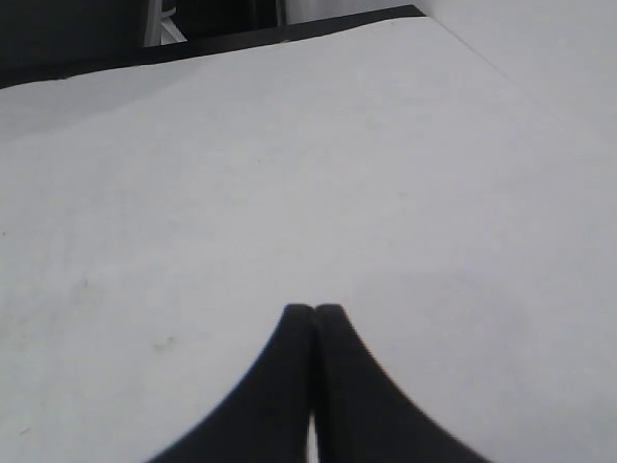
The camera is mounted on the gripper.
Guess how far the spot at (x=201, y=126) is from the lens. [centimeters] Roughly 42.7 cm from the viewpoint.
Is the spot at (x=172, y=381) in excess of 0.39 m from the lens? No.
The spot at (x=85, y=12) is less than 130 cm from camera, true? Yes.
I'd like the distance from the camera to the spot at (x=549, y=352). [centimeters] 25.9 cm, roughly.
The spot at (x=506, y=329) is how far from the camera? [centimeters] Maybe 27.0 cm.
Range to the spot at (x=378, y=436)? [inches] It's roughly 2.8 in from the lens.
